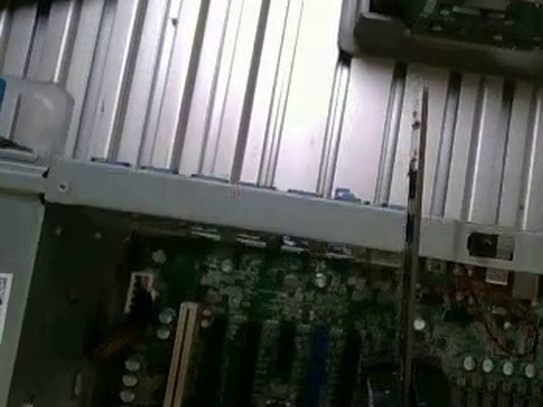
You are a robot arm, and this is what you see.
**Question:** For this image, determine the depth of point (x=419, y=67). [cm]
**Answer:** 41.7 centimeters

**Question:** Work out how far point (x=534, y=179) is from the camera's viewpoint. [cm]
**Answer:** 40.7 centimeters

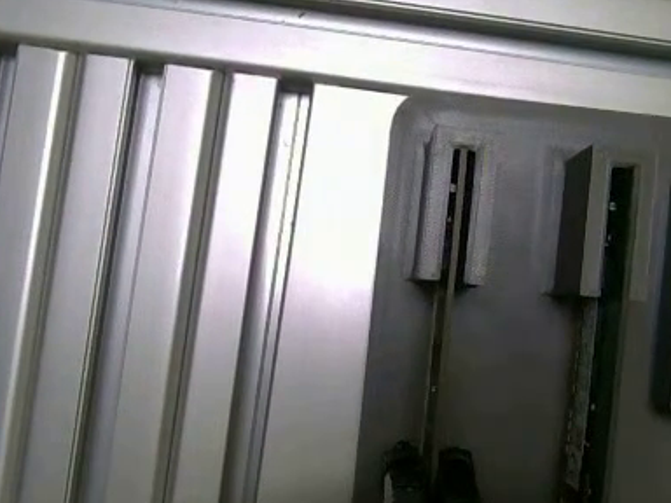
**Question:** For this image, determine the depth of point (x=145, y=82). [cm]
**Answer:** 19.1 centimeters

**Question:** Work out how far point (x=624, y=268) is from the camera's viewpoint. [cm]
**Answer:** 14.8 centimeters

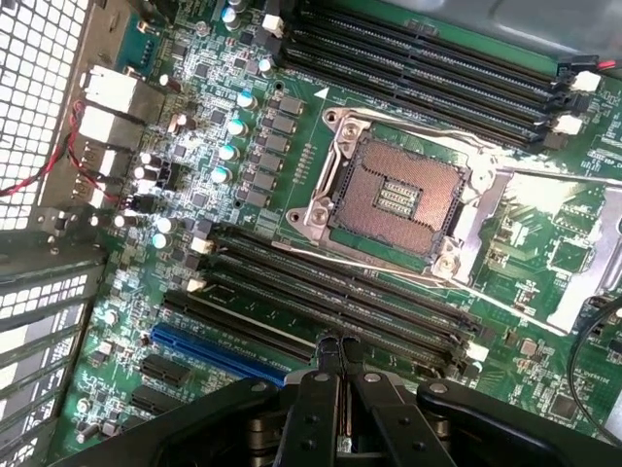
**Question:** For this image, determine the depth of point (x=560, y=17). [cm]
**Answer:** 16.2 centimeters

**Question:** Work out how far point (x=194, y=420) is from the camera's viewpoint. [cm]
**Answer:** 8.5 centimeters

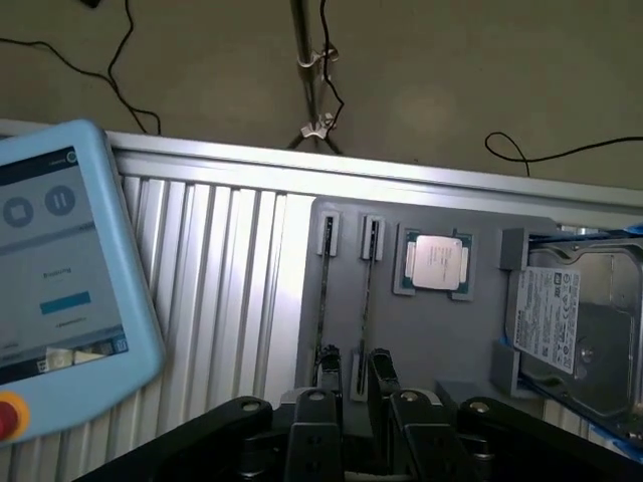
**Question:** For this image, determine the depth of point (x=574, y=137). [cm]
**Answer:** 118.7 centimeters

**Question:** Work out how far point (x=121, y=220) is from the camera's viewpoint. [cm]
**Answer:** 30.0 centimeters

